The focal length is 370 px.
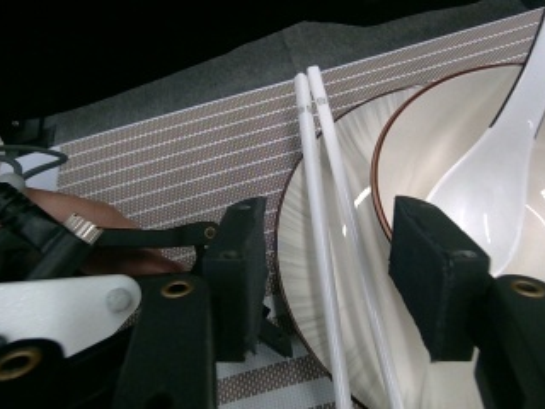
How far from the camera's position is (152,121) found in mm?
278

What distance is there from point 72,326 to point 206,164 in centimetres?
17.4

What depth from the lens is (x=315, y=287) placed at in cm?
17.9

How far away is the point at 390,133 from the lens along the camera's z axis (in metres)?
0.145

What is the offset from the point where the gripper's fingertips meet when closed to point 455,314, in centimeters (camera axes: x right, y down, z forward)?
(1.9, 1.5, -4.2)

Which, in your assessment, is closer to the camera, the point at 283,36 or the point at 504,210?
the point at 504,210

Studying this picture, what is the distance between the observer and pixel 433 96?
0.494 feet

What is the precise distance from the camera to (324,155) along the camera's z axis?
0.655 feet

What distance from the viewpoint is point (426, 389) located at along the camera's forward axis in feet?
0.495

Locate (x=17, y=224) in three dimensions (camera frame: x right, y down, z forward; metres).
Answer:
(-0.064, 0.005, 0.097)

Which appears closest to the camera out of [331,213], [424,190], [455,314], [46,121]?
[455,314]

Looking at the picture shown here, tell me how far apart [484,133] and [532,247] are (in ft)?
0.186

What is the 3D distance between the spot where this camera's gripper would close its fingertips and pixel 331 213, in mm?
85

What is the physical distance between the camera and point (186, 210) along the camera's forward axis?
235mm

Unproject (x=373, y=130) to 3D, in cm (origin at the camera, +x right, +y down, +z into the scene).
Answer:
(5.8, -4.3, 20.9)

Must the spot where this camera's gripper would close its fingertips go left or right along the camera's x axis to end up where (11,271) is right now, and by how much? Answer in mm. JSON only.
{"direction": "left", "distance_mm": 89}

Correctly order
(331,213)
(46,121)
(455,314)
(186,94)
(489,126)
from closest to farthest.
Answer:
(455,314)
(489,126)
(331,213)
(186,94)
(46,121)

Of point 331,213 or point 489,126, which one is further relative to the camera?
point 331,213

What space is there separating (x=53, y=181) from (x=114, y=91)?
1.008 m

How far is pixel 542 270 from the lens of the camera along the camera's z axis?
0.504 feet

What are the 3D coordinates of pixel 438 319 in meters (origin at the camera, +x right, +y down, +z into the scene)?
(0.033, 0.023, 0.070)

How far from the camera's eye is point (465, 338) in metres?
0.071

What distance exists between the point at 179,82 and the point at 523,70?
3.692 feet

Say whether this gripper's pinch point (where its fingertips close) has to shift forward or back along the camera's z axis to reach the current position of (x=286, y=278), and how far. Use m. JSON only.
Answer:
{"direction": "forward", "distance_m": 0.058}

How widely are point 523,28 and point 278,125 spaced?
189 millimetres

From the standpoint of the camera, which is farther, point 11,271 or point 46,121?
point 46,121
